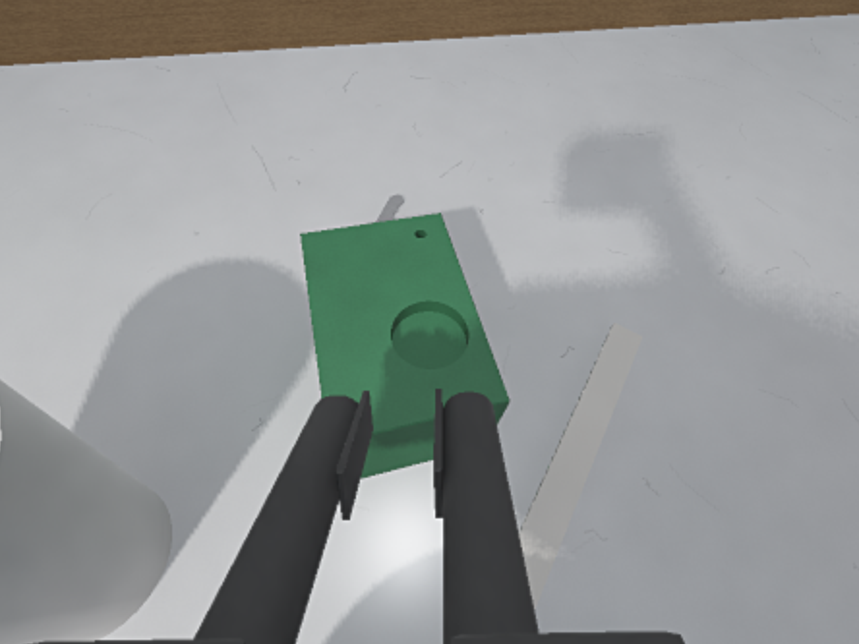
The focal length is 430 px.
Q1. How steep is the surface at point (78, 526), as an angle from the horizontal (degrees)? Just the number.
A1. 83

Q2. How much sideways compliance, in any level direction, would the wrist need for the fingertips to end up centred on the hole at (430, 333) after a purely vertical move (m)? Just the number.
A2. 0.04

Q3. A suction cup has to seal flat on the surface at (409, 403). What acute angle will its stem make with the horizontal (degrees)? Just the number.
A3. 90

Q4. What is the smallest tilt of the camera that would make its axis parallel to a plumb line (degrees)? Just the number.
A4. 31

